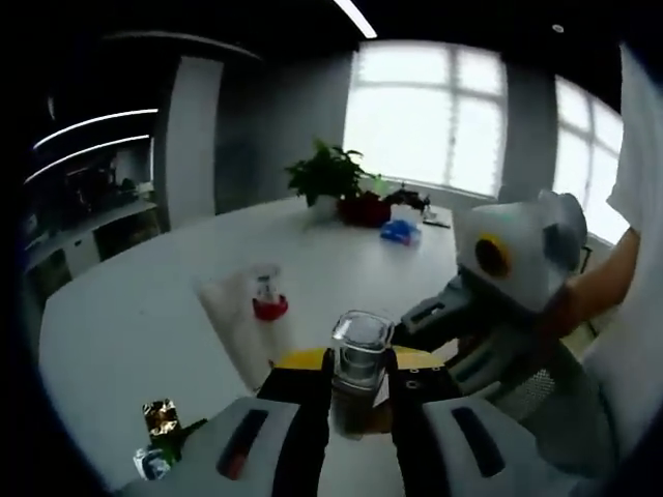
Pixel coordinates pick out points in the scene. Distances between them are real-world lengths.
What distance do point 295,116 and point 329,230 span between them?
2.142 m

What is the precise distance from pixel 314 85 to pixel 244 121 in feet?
3.808

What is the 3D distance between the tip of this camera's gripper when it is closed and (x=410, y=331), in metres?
0.048

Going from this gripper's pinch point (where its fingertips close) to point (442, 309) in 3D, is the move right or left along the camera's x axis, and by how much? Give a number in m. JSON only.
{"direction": "right", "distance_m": 0.070}

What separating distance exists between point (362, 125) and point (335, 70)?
32.55 inches

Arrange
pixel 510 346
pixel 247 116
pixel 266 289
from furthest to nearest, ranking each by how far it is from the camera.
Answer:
pixel 247 116 → pixel 266 289 → pixel 510 346

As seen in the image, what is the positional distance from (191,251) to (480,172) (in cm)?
230.0

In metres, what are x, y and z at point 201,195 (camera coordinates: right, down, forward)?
(-1.892, -0.752, 2.198)

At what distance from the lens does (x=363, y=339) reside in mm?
102

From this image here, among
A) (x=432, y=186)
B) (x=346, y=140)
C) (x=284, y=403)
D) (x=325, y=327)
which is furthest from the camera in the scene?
(x=346, y=140)

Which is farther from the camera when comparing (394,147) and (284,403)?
(394,147)

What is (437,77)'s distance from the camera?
1.542m

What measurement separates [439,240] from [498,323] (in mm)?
825

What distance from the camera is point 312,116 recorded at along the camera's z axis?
2.151 m

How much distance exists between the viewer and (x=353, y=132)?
2090mm

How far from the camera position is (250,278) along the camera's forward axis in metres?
0.198

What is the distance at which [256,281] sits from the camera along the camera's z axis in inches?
8.15

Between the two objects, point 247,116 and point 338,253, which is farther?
point 247,116

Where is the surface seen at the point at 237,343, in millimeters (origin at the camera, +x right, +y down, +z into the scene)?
(-110, 84, 177)

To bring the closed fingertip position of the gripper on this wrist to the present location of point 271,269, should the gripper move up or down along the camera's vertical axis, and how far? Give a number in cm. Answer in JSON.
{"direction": "up", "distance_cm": 3.5}

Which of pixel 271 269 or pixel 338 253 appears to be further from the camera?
pixel 338 253

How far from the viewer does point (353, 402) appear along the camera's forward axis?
0.337 ft

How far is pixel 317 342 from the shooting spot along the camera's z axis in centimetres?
34.4

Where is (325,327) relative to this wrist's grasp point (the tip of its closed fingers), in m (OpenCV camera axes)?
(-0.046, 0.080, 0.255)

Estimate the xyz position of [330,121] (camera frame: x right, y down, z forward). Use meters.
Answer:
(-0.240, -1.486, 2.113)

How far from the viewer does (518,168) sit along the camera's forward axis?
5.065 feet

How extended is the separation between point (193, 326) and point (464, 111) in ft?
8.023
